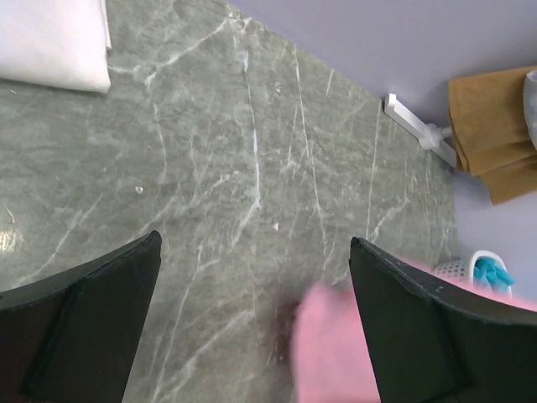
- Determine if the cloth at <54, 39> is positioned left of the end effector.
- Yes
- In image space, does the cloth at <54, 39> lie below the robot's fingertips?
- No
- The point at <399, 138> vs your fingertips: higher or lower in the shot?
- Higher
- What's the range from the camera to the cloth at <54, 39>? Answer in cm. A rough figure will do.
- 26 cm
